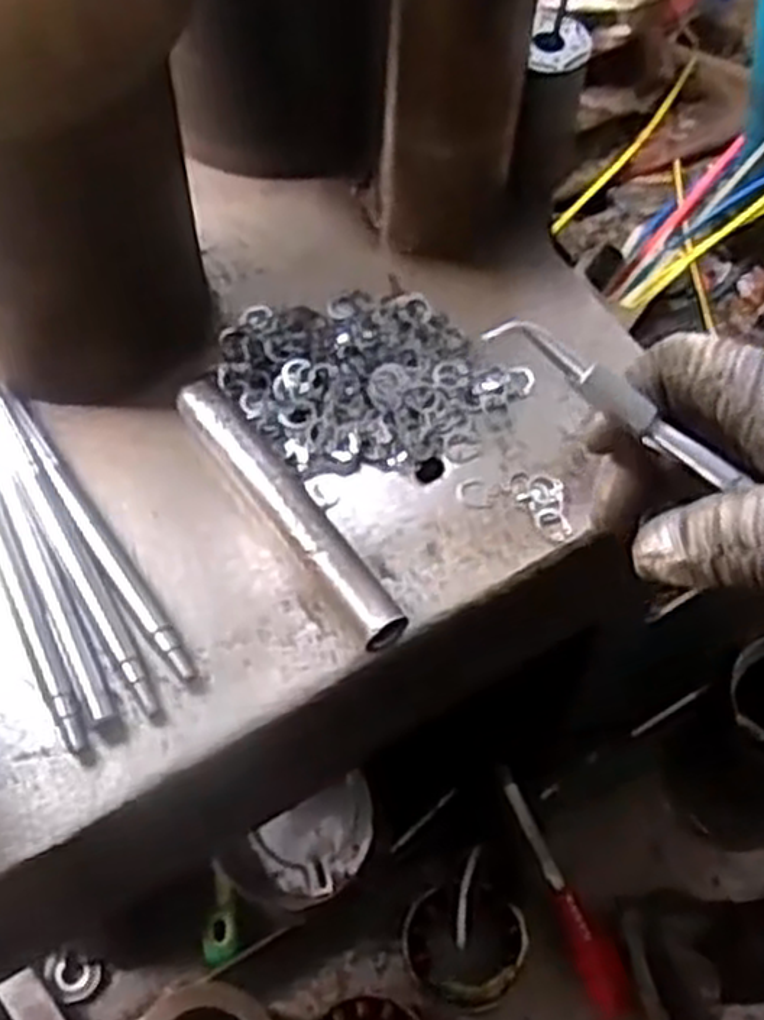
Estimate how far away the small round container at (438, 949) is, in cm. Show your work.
Opposite edges: (401, 945), (529, 945)
True span ~ 9.0 cm
Span in pixels = 529 - 401 = 128 px
Focal length ~ 1100 px
Depth = focal length * true span / span in pixels = 1100 * 9.0 / 128 = 77.3 cm
